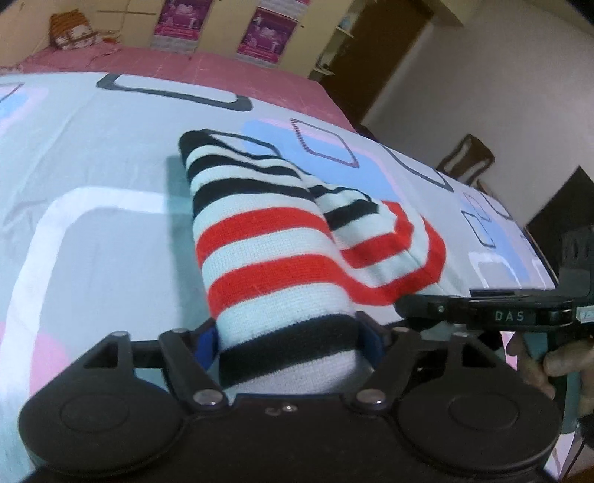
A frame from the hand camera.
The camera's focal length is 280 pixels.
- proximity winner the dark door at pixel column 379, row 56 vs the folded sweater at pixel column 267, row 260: The folded sweater
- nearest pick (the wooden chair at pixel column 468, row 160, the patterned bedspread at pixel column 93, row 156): The patterned bedspread
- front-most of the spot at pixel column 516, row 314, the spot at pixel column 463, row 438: The spot at pixel column 463, row 438
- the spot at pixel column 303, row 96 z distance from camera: 1.358 m
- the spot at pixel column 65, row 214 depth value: 0.142 m
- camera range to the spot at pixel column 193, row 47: 1.640 m
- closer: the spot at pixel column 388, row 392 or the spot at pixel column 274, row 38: The spot at pixel column 388, row 392
